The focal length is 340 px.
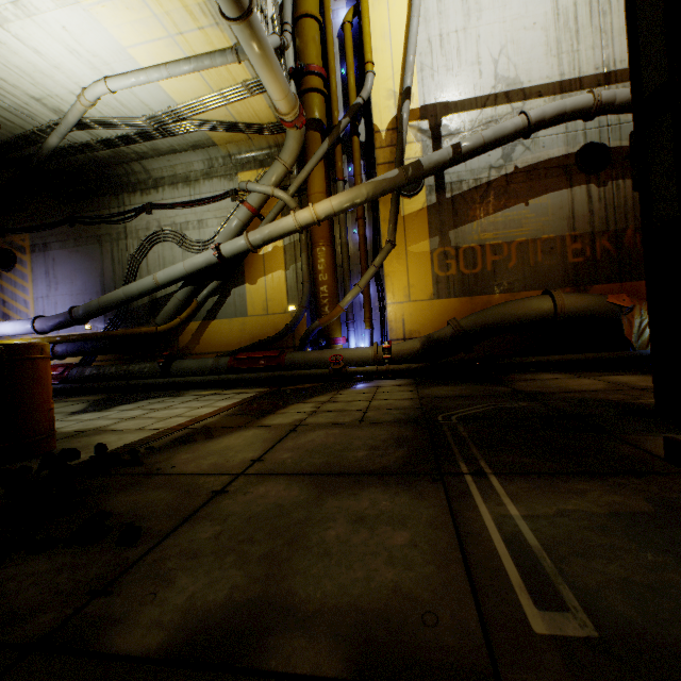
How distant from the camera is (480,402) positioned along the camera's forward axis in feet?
15.2

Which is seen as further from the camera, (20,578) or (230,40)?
(230,40)

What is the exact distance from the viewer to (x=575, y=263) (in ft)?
29.4

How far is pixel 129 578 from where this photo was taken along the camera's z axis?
1.49m

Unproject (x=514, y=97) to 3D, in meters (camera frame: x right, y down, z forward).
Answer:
(4.69, -6.55, 9.18)

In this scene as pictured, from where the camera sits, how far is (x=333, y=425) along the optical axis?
3.98m

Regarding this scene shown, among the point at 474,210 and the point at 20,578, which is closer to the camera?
the point at 20,578

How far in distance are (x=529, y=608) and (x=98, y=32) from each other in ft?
33.0

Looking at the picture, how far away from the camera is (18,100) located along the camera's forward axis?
26.2 feet

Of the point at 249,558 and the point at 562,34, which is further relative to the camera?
the point at 562,34

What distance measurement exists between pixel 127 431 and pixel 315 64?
36.0ft

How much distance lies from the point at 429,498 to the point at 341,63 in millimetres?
12704

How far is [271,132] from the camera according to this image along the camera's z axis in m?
9.66

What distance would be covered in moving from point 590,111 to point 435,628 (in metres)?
10.7

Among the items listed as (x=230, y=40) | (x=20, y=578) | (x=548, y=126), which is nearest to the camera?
(x=20, y=578)

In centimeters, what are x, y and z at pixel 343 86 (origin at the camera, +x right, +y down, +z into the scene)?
(8, -780, 1047)

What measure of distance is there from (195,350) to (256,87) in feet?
24.4

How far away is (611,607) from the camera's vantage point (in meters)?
1.16

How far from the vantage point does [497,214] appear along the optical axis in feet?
30.5

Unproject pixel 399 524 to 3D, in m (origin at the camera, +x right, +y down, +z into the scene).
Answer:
(0.31, 0.95, 1.77)

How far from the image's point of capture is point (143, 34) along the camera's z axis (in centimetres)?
657

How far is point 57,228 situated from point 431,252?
41.6 ft

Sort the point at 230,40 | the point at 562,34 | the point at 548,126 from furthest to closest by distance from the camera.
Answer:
the point at 562,34, the point at 548,126, the point at 230,40
